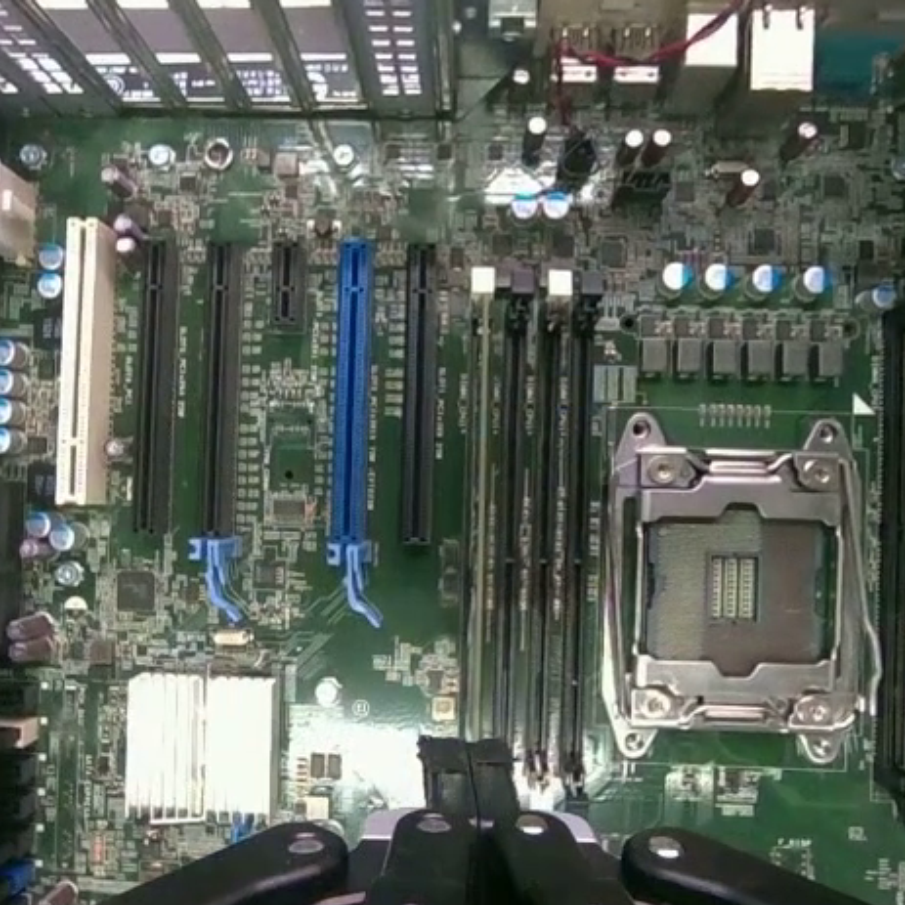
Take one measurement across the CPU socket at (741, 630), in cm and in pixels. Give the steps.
True span ~ 8.3 cm
Opposite edges: (738, 729), (747, 450)
Span in pixels = sqrt((747 - 738)**2 + (729 - 450)**2) = 279 px
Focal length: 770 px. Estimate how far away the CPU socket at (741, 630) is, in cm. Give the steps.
Depth = focal length * true span / span in pixels = 770 * 8.3 / 279 = 22.9 cm
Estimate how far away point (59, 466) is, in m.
0.227
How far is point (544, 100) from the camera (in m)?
0.236
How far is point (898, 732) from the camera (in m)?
0.225
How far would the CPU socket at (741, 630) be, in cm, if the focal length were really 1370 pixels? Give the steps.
Depth = focal length * true span / span in pixels = 1370 * 8.3 / 279 = 40.8 cm
